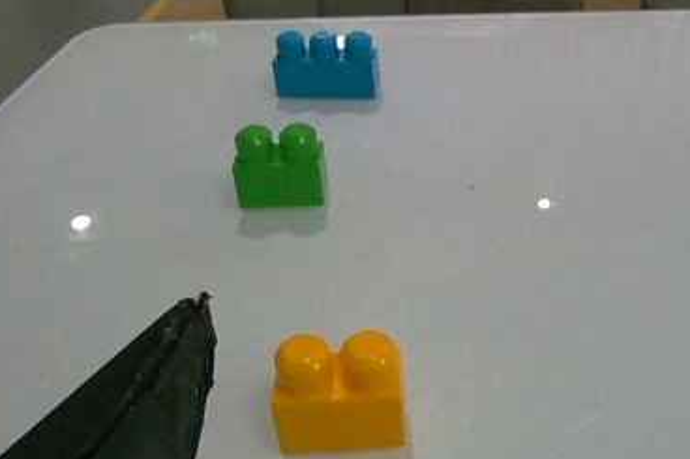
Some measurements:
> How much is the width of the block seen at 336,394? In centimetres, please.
6
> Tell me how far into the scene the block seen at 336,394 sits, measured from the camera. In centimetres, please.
36
